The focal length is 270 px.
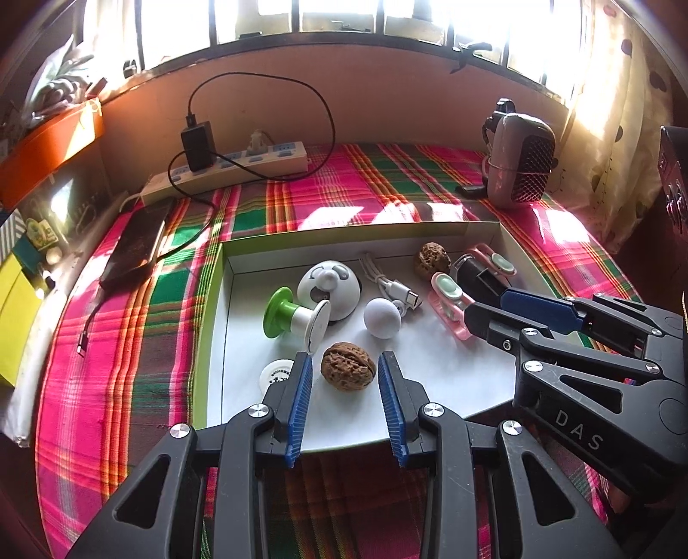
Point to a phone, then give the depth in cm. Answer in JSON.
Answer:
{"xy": [136, 245], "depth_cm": 22.0}

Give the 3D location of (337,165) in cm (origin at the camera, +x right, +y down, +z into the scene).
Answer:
(-1.0, -18.3, 35.4)

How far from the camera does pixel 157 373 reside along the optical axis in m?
0.146

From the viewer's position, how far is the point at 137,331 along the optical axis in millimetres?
167

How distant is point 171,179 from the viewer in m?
0.288

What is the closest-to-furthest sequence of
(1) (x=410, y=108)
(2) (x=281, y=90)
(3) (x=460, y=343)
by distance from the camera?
(3) (x=460, y=343) → (2) (x=281, y=90) → (1) (x=410, y=108)

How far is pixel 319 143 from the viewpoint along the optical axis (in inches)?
16.54

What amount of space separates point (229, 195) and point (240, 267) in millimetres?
161

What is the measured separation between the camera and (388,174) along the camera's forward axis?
338 millimetres

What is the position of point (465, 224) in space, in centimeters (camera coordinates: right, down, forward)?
(10.3, -5.8, 20.3)

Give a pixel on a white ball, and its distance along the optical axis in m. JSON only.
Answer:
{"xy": [380, 317], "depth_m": 0.158}

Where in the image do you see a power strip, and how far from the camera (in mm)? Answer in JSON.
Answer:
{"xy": [282, 164], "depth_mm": 319}

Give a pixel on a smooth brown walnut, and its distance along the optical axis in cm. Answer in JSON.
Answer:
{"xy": [348, 371], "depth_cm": 13.1}

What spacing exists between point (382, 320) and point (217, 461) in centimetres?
11.9

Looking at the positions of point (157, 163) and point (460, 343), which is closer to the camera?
point (460, 343)

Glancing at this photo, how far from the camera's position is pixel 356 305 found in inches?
7.06

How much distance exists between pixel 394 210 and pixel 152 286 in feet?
0.835

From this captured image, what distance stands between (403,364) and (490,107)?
0.553 m

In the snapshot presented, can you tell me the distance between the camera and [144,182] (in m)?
0.372

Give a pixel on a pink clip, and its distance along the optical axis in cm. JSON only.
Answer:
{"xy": [446, 303], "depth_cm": 16.8}

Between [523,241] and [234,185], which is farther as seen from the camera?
[234,185]

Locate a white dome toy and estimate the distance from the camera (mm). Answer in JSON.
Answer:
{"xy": [328, 287], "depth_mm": 169}

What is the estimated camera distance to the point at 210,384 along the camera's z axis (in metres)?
0.126
